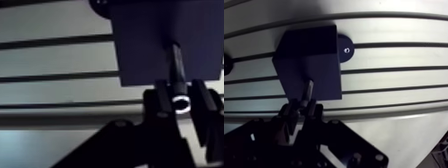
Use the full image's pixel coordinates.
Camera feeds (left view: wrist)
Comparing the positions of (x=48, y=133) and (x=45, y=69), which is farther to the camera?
(x=48, y=133)

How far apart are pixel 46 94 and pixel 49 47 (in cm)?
7.6

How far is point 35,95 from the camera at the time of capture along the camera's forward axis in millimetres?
363

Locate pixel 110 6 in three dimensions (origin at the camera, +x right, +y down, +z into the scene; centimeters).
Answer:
(-0.1, -4.5, 18.0)

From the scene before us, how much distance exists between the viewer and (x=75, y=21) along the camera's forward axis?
0.917 feet

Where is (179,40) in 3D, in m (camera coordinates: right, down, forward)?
(0.043, -0.028, 0.198)

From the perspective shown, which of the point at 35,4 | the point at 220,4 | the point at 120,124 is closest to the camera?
the point at 120,124

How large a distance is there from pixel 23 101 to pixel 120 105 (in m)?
0.12

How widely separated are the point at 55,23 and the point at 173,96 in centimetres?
15.4

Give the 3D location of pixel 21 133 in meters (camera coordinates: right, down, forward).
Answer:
(-0.119, 0.066, 0.405)

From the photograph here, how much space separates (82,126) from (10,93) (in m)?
0.10

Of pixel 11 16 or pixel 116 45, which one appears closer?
pixel 116 45

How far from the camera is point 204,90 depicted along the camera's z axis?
15.8 centimetres

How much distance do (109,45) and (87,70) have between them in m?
0.04

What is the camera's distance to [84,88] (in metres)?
0.35

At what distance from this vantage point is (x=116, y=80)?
339 millimetres

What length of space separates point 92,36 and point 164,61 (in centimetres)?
10.6

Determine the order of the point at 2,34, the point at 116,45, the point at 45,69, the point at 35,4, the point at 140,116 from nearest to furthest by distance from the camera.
the point at 116,45
the point at 35,4
the point at 2,34
the point at 45,69
the point at 140,116

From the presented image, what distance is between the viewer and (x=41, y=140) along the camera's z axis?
0.42 meters

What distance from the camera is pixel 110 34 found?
298 mm

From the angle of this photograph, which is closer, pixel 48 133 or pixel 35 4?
pixel 35 4

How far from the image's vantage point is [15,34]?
292 millimetres

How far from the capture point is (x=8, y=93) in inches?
14.29
